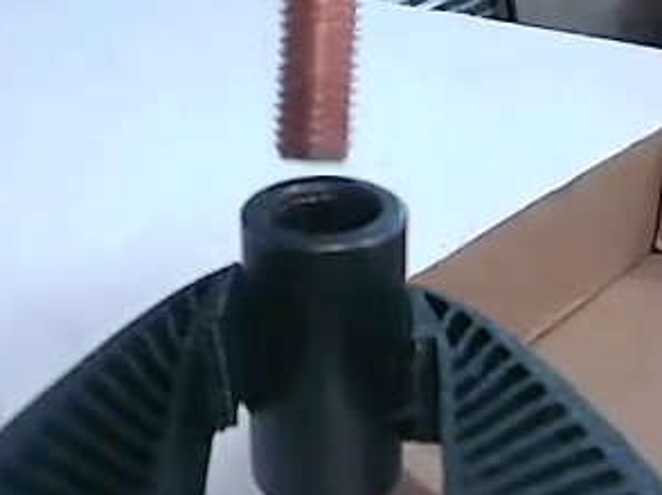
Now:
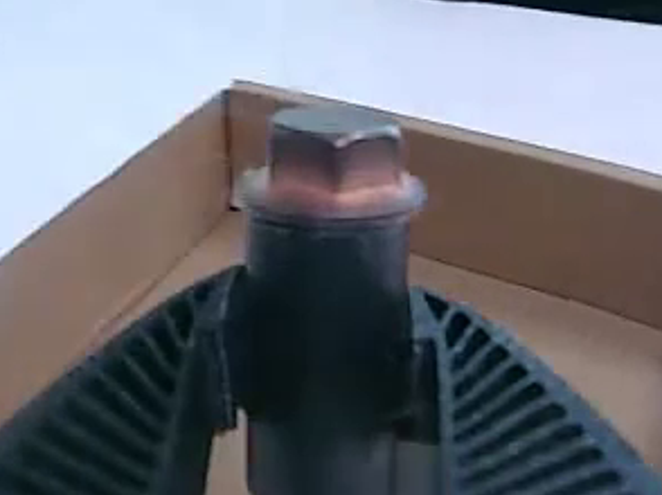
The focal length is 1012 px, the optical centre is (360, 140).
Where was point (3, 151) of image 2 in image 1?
[400, 174]
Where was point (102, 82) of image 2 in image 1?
[489, 124]
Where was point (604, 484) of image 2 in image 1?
on the gripper
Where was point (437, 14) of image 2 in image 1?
out of view
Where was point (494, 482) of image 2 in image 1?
on the gripper
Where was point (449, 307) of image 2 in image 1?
on the gripper
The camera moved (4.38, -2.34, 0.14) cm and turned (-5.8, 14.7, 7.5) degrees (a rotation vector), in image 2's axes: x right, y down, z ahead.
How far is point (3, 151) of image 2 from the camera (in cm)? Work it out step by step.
Same point in image 1: (400, 174)
Lens distortion: small
Corrected for the turn = (400, 174) rotated by (5.8, -14.7, -7.5) degrees = (135, 82)
Shift in x = 135 - 3 = 132 px
Pixels from centre = 135 - 360 = -225 px
Depth = (focal length × move right - pixels from centre × move ahead) / shift = (1012 × 4.38 - (-225) × 0.14) / 132 = (4432.56 - (-31.5)) / 132 = 4464.06 / 132 = 33.8 cm
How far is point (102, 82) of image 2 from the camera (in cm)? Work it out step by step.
Same point in image 1: (489, 124)
Lens distortion: small
Corrected for the turn = (489, 124) rotated by (5.8, -14.7, -7.5) degrees = (218, 21)
Shift in x = 218 - 102 = 116 px
Pixels from centre = 218 - 360 = -142 px
Depth = (focal length × move right - pixels from centre × move ahead) / shift = (1012 × 4.38 - (-142) × 0.14) / 116 = (4432.56 - (-19.88)) / 116 = 4452.44 / 116 = 38.4 cm
